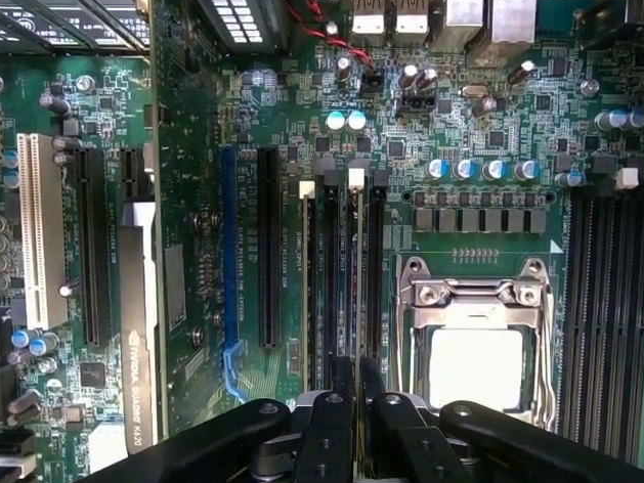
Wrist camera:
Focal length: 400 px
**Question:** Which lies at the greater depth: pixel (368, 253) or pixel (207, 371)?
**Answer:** pixel (368, 253)

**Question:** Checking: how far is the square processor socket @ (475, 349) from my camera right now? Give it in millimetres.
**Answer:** 184

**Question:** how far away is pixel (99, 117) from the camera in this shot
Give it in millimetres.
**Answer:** 184

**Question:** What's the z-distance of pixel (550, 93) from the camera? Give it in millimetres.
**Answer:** 182

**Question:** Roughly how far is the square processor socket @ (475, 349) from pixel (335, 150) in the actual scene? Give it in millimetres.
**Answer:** 112

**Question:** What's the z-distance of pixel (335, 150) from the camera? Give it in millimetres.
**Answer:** 184

